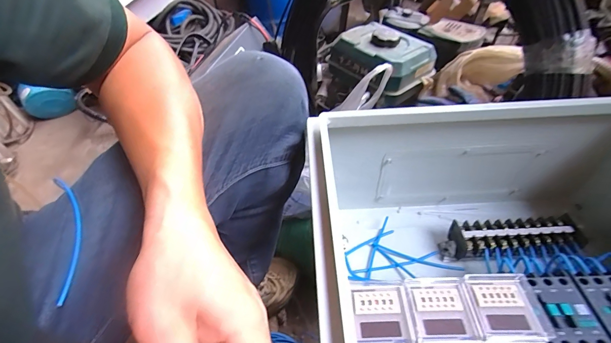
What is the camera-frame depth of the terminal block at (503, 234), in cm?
40.6
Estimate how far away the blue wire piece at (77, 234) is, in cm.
31.7
